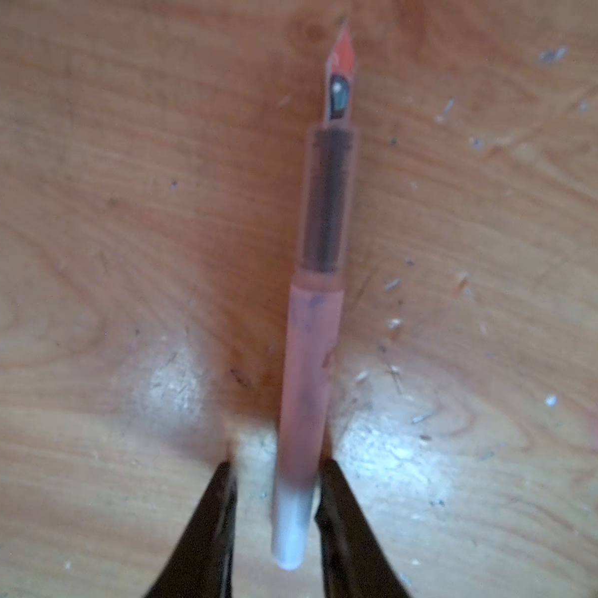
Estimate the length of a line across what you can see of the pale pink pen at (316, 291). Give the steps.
Actual size ≈ 13.2 cm
Edge pixels: (292, 569), (339, 32)
Size in the image = √((339 - 292)² + (569 - 32)²) = 539 px
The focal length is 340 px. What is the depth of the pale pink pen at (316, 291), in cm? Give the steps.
Depth = focal length × actual size / size in the image = 340 × 13.2 / 539 = 8.3 cm
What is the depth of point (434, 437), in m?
0.093
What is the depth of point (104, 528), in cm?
10.6
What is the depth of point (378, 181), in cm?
7.4
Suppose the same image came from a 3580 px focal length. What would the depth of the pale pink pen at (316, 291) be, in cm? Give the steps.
Depth = focal length × actual size / size in the image = 3580 × 13.2 / 539 = 87.7 cm
